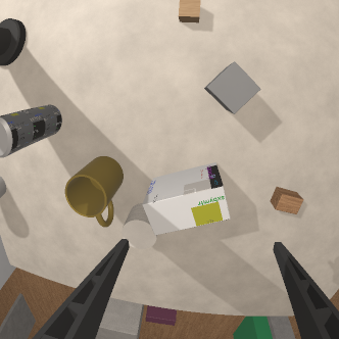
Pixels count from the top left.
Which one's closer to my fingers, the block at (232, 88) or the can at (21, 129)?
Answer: The block
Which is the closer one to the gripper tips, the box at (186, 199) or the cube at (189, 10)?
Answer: The box
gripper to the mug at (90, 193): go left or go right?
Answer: Left
